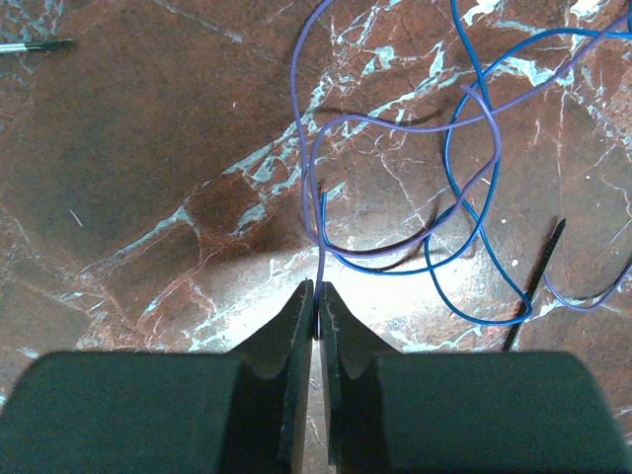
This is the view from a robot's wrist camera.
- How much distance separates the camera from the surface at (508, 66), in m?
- 0.164 metres
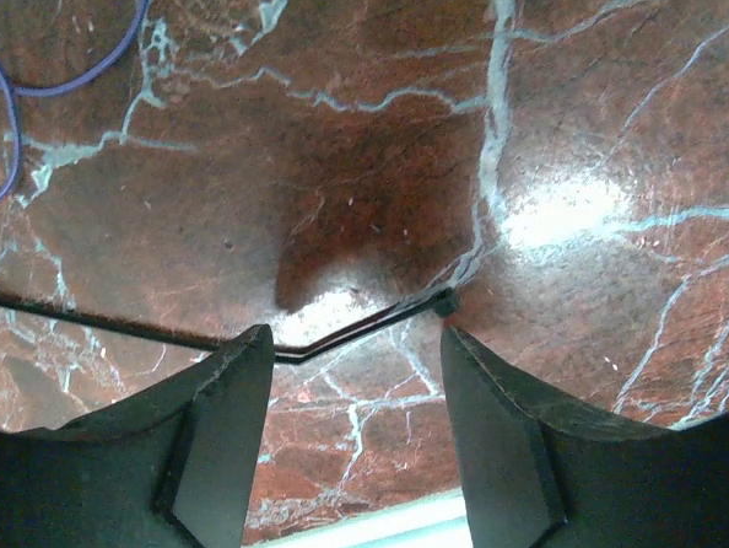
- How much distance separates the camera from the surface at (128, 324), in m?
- 0.170 metres
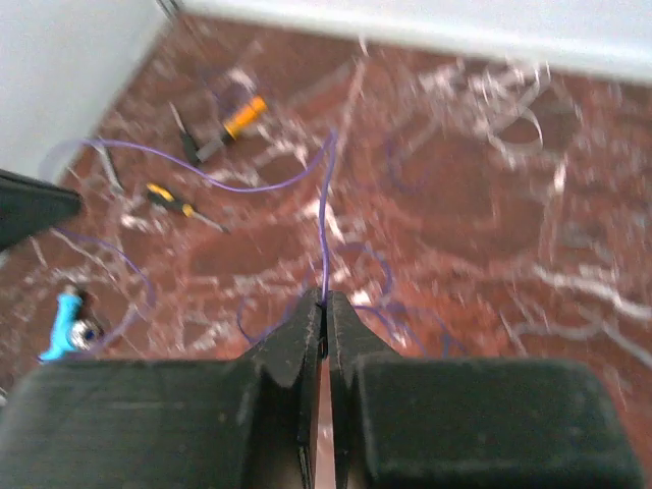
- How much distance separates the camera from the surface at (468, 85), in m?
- 0.536 metres
